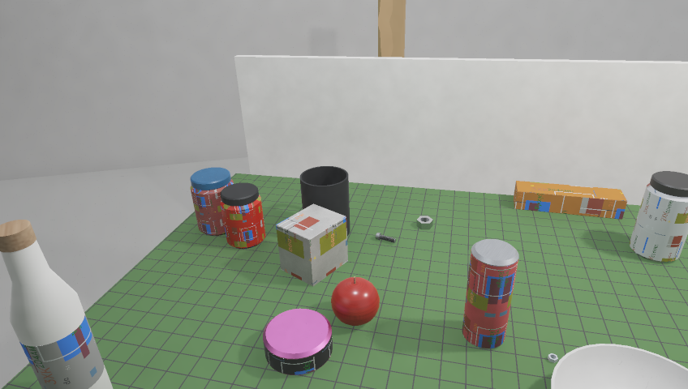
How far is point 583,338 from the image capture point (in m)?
0.58

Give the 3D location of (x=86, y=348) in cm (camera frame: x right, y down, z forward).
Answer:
(-26.9, 16.1, 47.9)

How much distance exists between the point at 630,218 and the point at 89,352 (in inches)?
34.57

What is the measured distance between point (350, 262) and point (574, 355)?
34.8 centimetres

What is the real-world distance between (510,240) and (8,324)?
7.199 ft

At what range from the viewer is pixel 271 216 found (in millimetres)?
887

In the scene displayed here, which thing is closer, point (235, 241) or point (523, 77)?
point (235, 241)

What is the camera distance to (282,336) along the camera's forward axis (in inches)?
21.83

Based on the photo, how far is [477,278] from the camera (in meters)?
0.53

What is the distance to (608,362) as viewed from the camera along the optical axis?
517 millimetres

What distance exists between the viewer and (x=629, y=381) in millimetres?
507

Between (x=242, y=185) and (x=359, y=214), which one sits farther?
(x=359, y=214)

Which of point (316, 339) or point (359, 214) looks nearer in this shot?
point (316, 339)

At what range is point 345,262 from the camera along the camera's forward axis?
74.3cm

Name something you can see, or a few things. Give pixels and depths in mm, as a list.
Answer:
- can (298,341): 547 mm
- jar (242,215): 754 mm

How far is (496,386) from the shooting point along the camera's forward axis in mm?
522

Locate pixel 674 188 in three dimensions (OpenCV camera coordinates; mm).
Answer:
(478, -9, 663)

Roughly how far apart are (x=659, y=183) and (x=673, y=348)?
0.24 meters
